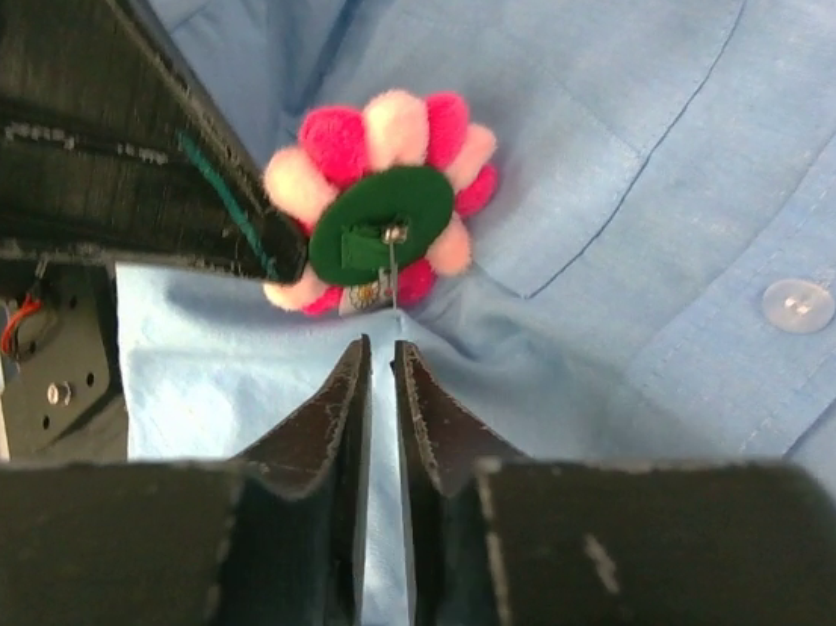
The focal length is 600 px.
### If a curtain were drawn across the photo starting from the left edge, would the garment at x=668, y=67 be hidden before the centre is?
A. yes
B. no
B

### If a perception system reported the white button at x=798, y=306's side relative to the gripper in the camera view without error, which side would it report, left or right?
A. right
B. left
A

